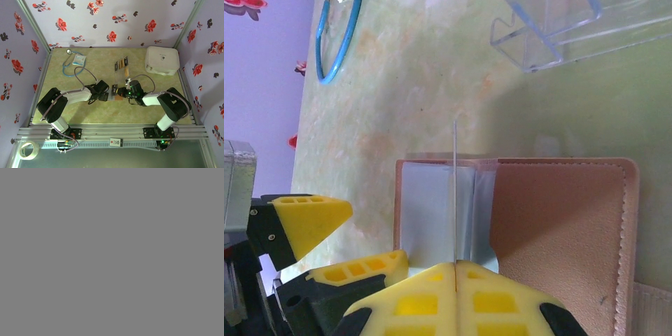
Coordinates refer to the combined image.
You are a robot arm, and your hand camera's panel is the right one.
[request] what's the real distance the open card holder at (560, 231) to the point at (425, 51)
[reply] 16.7 centimeters
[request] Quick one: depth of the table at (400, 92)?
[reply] 23.7 centimeters
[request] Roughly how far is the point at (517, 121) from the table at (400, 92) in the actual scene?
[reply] 13.4 centimeters
